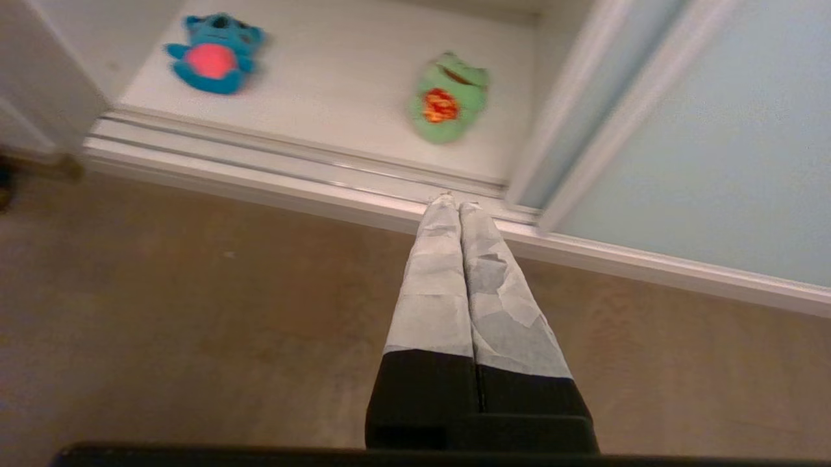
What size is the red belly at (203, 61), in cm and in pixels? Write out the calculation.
Actual span ≈ 8.4 cm
Opposite edges: (186, 61), (235, 61)
Apparent span = 235 - 186 = 49 px
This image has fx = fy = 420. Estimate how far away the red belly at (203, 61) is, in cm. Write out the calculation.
Depth = focal length × actual span / apparent span = 420 × 8.4 / 49 = 72.0 cm
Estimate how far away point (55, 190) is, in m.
0.78
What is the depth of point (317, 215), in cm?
80.3
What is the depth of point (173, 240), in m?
0.76
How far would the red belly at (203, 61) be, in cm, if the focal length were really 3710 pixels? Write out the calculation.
Depth = focal length × actual span / apparent span = 3710 × 8.4 / 49 = 636.0 cm
